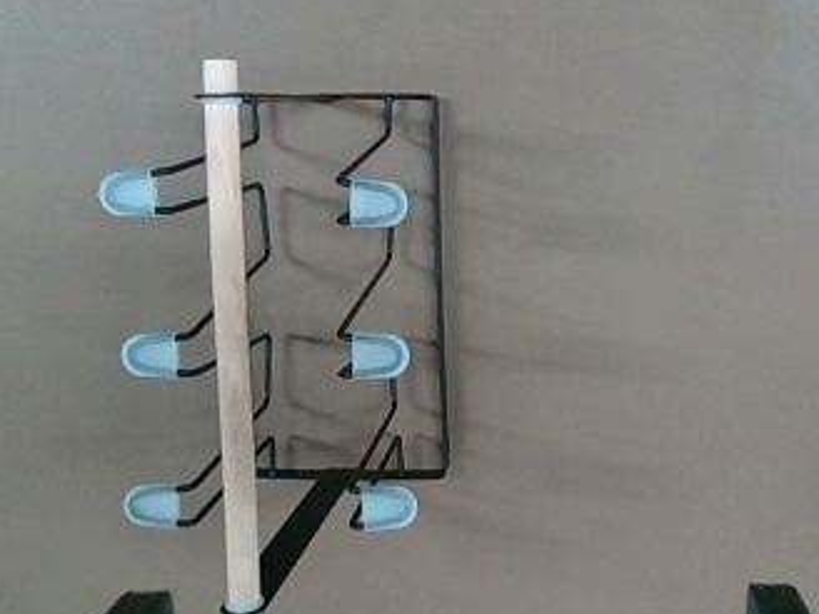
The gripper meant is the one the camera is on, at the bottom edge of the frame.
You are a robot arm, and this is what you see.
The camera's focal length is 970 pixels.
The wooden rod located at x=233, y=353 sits 26 centimetres from the gripper's fingertips.
